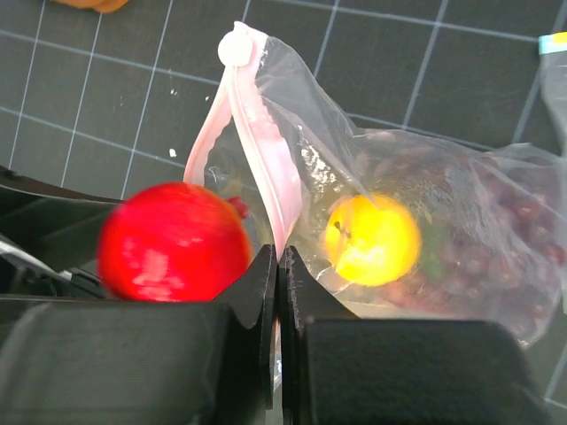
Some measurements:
Operator: Which lies at a shorter distance from the camera: the point at 20,381 or the point at 487,258?
Robot: The point at 20,381
Operator: What is the true 3D distance from the point at 66,241 to the point at 487,258 (inches)?
Robot: 13.9 inches
Operator: What's the camera depth reading for the point at 26,179 (inches)?
Robot: 7.5 inches
Operator: Find the depth of the point at 340,51. In inches, please.
Robot: 14.8 inches
Operator: Estimate the true distance between the point at 293,298 and the point at 499,288. In inches, please.
Robot: 12.8 inches
Operator: Range to the point at 293,298 (inches)?
Robot: 3.5 inches
Operator: Given the point at 66,241 and the point at 499,288, return the one farther from the camera.
Robot: The point at 499,288
